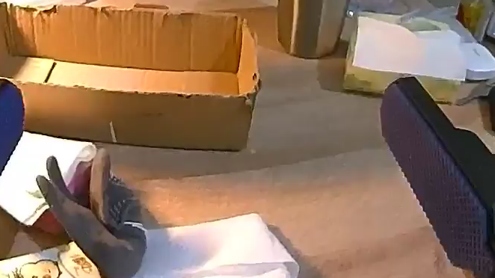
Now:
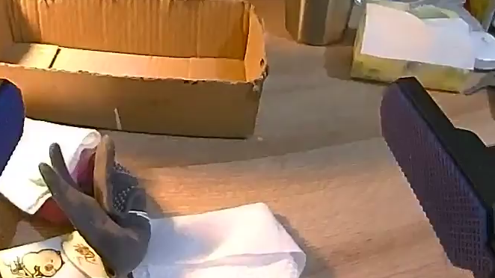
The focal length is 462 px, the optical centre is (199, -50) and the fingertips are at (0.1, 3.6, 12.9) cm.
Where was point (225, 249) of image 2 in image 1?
[219, 259]
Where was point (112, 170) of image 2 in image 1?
[108, 182]
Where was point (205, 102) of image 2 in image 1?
[198, 116]
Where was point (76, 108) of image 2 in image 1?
[72, 122]
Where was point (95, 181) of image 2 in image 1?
[91, 193]
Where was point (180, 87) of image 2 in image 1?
[174, 101]
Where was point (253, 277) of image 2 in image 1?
out of view
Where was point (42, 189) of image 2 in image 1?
[39, 201]
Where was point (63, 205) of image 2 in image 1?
[60, 216]
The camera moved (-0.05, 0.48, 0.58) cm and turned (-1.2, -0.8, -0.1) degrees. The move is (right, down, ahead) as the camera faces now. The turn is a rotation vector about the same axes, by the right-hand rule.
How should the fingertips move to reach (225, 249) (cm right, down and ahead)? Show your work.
Match in image 1: (219, 259)
Lens distortion: too large to triangulate
Estimated depth ≈ 24.9 cm
Right of the camera ≈ 1.6 cm
Down from the camera ≈ 19.1 cm
Offset = (right, down, depth) − fingertips = (1.6, 19.1, 24.9) − (0.1, 3.6, 12.9) = (1.5, 15.5, 12.0) cm
If I closed now, would that point be between the fingertips? no
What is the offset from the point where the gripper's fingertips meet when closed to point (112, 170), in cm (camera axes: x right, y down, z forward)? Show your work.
Match in image 1: (108, 182)
Lens distortion: too large to triangulate
Estimated depth ≈ 27.5 cm
Right of the camera ≈ -5.7 cm
Down from the camera ≈ 14.4 cm
Offset = (right, down, depth) − fingertips = (-5.7, 14.4, 27.5) − (0.1, 3.6, 12.9) = (-5.8, 10.8, 14.6) cm
If I closed now, would that point be between the fingertips? no
